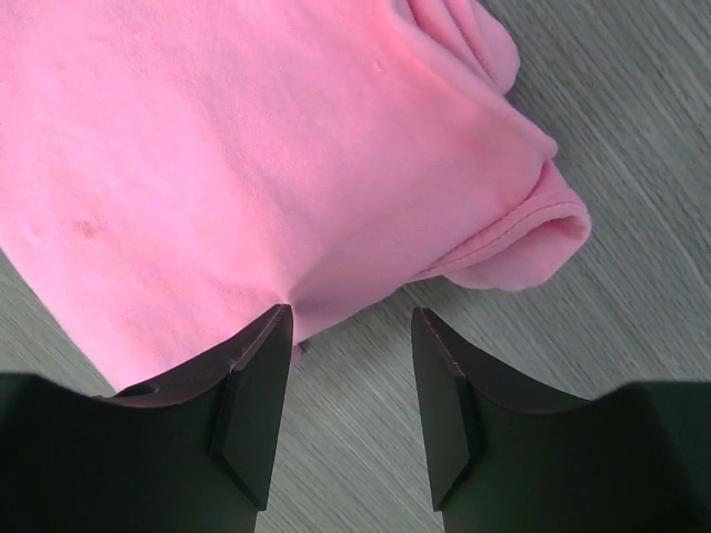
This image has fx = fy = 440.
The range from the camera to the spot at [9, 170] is 15 centimeters.
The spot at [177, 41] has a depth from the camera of 14 centimeters.
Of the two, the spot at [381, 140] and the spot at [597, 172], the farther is the spot at [597, 172].
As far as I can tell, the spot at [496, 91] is 14 centimeters from the camera.
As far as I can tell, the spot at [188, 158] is 15 centimeters from the camera.
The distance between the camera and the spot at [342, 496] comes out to 22 centimeters.
